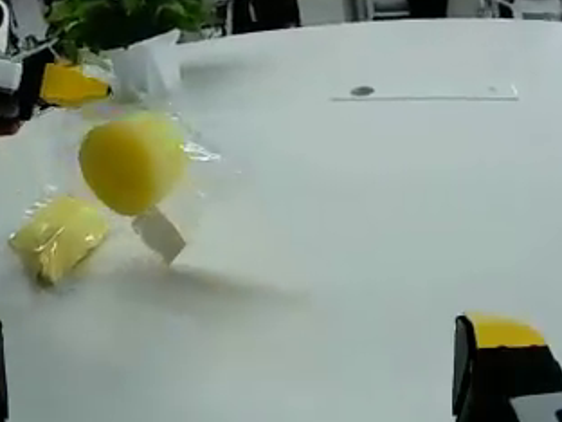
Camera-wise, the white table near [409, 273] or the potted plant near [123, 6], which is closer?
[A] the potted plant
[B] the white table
B

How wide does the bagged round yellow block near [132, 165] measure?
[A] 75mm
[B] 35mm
A

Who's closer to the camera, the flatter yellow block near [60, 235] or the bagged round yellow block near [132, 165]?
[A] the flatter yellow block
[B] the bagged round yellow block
B

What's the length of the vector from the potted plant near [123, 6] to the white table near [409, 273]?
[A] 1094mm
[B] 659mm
B

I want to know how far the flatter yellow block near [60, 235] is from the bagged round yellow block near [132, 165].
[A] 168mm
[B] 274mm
A

